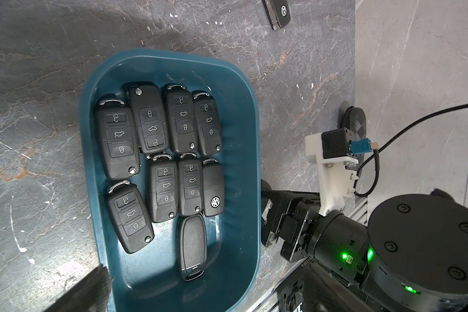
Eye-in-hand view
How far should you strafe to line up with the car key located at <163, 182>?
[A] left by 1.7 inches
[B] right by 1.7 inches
A
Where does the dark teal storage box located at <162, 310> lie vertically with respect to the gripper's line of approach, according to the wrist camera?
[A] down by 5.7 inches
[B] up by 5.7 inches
A
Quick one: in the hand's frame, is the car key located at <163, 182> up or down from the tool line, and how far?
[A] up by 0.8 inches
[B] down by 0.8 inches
B
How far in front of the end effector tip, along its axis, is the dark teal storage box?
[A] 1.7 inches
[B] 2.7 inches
B
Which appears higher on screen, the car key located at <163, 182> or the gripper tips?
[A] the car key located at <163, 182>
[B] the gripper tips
A
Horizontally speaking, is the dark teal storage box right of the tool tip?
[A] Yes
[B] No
B
